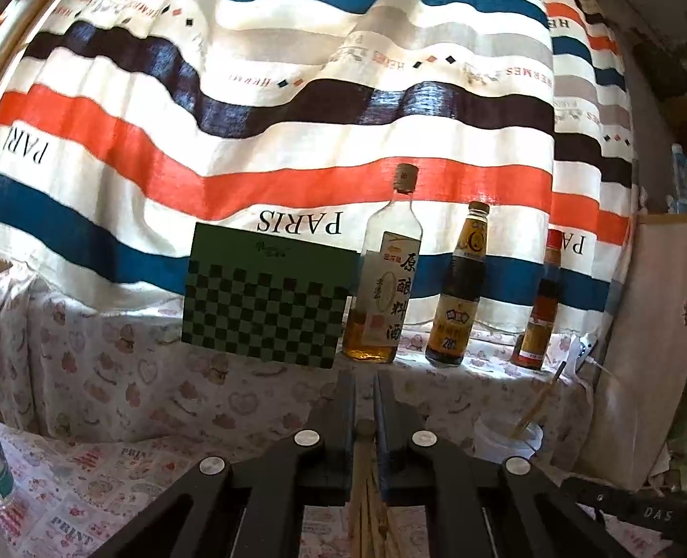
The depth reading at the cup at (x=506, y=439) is 286 mm.
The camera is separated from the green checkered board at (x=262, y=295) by 305 mm.
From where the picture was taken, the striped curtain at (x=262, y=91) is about 393 mm away.
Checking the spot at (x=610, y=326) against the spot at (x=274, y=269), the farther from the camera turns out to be the spot at (x=610, y=326).
